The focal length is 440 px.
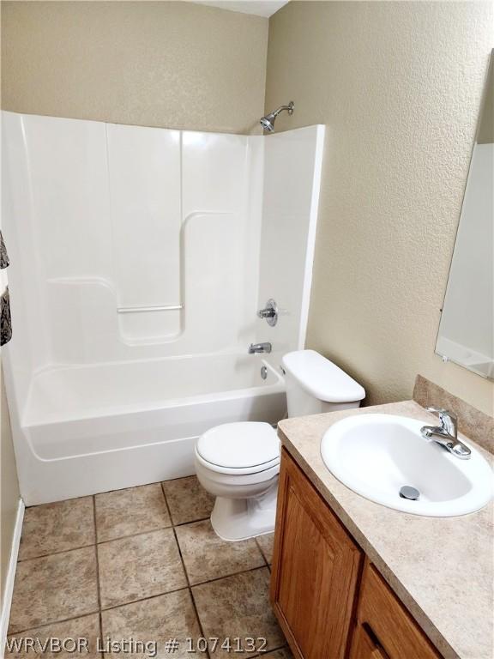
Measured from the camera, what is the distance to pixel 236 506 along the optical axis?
1961mm

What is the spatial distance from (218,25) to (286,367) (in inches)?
79.2

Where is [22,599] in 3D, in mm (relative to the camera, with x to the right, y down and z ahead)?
(-857, 1031, 1665)

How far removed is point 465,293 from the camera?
50.8 inches

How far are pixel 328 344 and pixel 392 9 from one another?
4.35ft

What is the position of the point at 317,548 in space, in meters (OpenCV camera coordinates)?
(0.19, 0.58, 1.16)

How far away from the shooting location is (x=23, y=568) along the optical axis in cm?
179

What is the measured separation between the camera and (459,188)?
1.30m

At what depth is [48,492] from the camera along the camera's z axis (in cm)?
213

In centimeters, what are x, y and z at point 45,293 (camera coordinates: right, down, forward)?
(-119, -21, 256)

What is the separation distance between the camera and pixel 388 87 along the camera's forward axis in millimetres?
1573

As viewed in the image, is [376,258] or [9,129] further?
[9,129]

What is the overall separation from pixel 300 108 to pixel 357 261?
3.11 feet

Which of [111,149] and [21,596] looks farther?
[111,149]

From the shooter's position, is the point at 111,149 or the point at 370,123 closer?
the point at 370,123

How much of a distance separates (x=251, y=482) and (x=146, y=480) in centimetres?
76

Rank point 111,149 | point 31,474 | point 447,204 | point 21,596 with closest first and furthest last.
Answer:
point 447,204 < point 21,596 < point 31,474 < point 111,149

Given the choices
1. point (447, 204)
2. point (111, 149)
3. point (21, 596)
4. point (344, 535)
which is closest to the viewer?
point (344, 535)

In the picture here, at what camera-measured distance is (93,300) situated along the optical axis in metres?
2.66

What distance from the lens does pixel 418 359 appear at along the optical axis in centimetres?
150

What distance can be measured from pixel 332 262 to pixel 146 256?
4.11ft

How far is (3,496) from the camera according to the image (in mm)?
1721

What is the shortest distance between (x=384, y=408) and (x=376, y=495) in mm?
447
